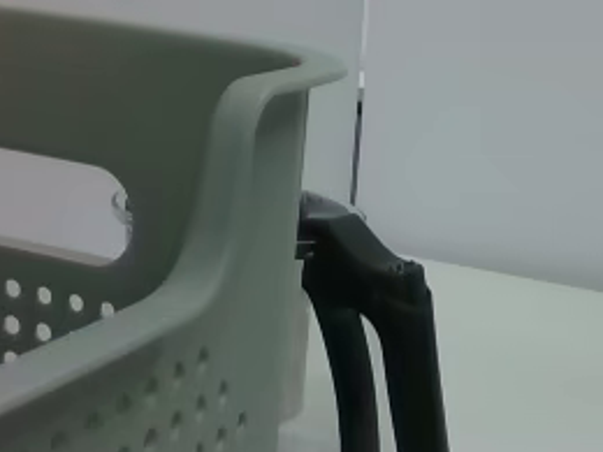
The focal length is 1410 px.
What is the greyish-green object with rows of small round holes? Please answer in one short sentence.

It is a plastic basket.

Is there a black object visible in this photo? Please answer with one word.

Yes

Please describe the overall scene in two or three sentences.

A greyish-green plastic container with perforated sides occupies the left side of the view. Beside it is a black object with two long, leg-like parts extending downward. The surroundings are pale and largely plain.

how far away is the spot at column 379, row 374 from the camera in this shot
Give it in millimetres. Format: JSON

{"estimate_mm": 529}

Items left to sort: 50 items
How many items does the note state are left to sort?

50 items

